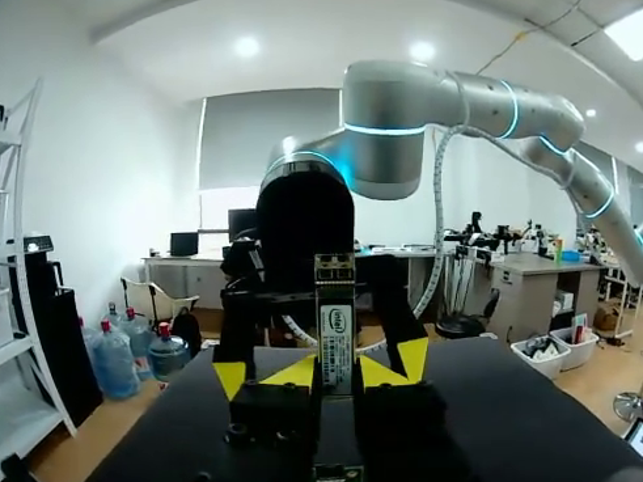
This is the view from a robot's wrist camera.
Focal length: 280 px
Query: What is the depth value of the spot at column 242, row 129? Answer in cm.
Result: Depth: 293.1 cm.
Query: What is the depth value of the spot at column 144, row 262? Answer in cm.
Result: Depth: 231.1 cm.
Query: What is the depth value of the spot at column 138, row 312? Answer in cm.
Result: Depth: 170.9 cm.
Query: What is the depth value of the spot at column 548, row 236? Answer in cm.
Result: Depth: 218.2 cm.
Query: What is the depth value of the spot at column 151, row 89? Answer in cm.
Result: Depth: 217.9 cm.
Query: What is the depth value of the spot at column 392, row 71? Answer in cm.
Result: Depth: 25.8 cm.
